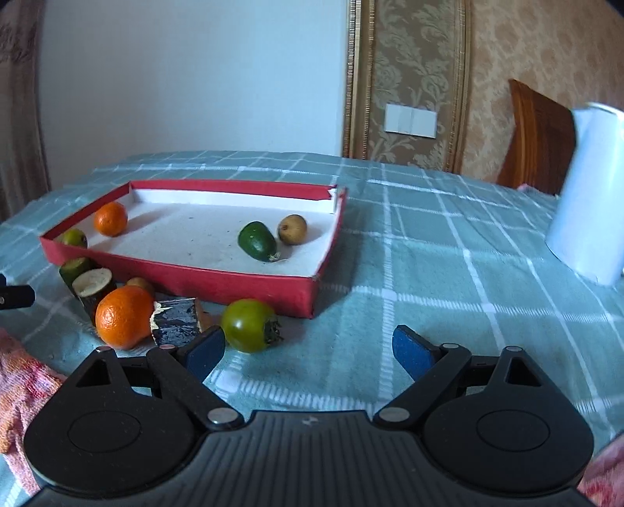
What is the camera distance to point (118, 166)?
0.603 metres

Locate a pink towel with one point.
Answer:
[23,390]

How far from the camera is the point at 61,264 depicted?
0.233m

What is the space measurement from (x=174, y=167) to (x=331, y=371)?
565 millimetres

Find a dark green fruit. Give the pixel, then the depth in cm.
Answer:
[257,241], 24.9 cm

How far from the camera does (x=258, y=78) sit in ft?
2.578

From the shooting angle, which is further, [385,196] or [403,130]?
[403,130]

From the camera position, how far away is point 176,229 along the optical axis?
0.310m

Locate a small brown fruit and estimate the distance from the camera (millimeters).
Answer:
[292,229], 273 millimeters

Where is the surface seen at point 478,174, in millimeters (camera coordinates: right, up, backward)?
(644, 328, -943)

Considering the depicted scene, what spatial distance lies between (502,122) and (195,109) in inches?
43.64

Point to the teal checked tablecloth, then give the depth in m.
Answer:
(429, 253), 0.287 m

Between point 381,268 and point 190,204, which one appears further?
point 190,204

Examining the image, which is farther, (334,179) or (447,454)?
(334,179)

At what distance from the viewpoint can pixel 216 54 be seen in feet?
2.388

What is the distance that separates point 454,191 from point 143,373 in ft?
1.765

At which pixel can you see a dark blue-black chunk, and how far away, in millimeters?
(175, 321), 152 millimeters

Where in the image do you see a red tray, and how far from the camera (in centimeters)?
(218, 280), 19.1 centimeters

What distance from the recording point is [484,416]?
0.162ft

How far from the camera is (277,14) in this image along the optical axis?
2.197 ft

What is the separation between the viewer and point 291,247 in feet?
0.927

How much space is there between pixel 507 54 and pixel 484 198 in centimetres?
80.3

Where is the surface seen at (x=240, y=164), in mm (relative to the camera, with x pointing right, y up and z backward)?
(-143, 197, -570)
